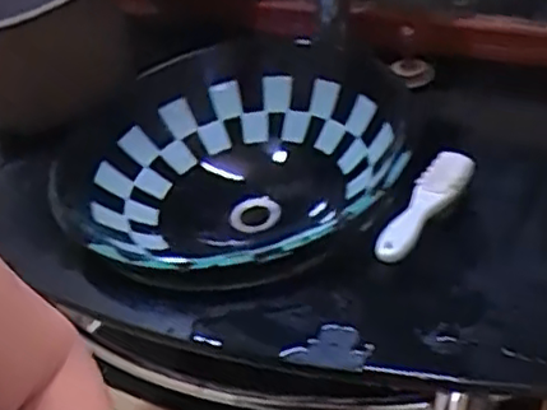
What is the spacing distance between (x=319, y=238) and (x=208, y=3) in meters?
0.498

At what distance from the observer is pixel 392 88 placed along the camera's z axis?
1.006 meters

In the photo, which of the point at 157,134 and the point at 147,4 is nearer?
the point at 157,134

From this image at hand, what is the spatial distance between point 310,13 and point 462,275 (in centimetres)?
47.7

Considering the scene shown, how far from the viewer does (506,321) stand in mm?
659

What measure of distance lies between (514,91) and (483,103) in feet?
0.162

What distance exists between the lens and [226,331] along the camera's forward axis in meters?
0.719

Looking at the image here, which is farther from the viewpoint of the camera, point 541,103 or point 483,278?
point 541,103

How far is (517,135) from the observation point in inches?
42.15

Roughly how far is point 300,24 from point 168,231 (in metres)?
0.362

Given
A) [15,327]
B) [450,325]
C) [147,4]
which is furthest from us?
[147,4]

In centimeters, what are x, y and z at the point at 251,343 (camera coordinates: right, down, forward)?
(-2.0, 12.6, 70.7)

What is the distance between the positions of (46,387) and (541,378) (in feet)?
1.322

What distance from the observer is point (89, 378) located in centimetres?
40.1

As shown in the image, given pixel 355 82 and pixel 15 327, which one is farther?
pixel 355 82

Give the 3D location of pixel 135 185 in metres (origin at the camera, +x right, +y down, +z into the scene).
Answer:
(-0.172, -0.025, 0.975)

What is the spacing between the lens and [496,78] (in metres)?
1.034

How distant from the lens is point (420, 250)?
2.469 feet

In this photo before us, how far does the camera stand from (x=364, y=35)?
1.010m

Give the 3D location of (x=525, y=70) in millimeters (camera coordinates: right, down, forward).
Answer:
(329, -176, 994)

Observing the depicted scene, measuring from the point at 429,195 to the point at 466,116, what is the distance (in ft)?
1.193

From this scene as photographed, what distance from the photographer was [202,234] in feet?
2.920

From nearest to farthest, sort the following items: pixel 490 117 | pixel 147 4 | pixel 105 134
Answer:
pixel 105 134 < pixel 490 117 < pixel 147 4
